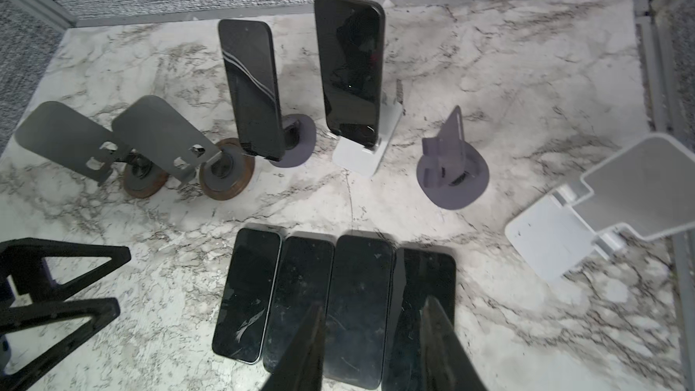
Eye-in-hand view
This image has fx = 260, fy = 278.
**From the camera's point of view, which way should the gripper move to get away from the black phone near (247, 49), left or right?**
right

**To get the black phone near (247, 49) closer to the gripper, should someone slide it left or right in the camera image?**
right

